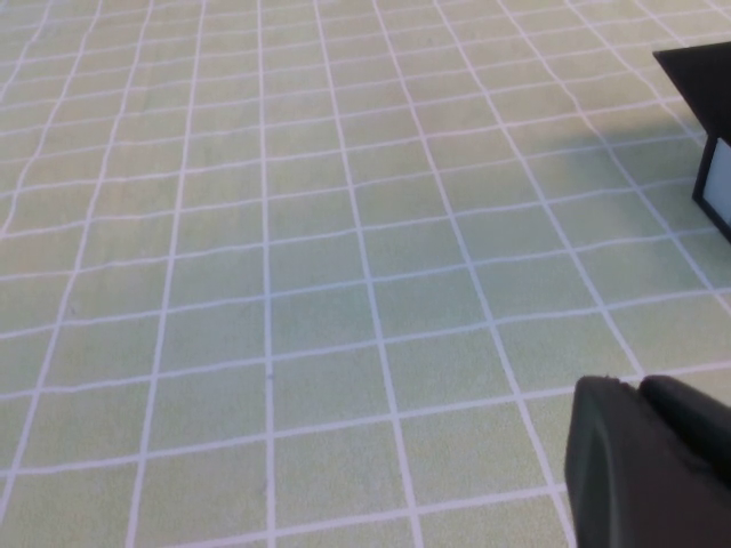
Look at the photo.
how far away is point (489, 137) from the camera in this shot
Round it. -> Somewhere near 16in.
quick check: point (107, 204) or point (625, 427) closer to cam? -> That's point (625, 427).
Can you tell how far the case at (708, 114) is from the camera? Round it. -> About 12in from the camera.
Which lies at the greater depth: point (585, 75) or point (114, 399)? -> That's point (585, 75).
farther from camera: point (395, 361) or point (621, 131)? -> Point (621, 131), it's more distant.
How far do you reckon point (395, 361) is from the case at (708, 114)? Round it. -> Estimated: 7in.
